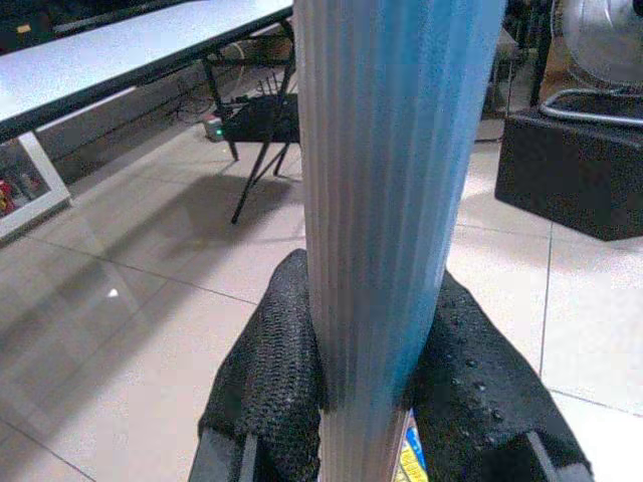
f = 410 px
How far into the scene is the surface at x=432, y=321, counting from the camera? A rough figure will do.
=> 3 inches.
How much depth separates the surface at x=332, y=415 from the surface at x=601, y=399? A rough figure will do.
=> 31 inches.
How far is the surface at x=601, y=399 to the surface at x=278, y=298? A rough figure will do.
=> 41 inches.
